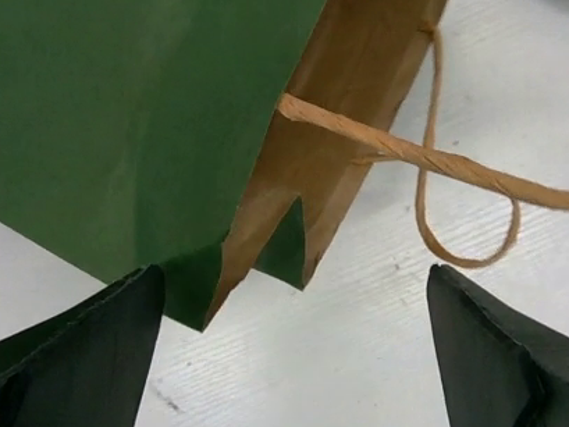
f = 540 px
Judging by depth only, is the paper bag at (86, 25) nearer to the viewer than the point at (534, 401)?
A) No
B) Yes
A
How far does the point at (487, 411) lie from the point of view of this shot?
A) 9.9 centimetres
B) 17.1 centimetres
A
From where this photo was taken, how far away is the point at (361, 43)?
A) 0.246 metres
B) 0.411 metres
A
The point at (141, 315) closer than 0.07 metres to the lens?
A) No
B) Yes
A
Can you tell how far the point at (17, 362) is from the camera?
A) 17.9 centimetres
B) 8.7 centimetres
B
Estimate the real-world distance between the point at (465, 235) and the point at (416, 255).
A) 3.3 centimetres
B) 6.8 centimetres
A
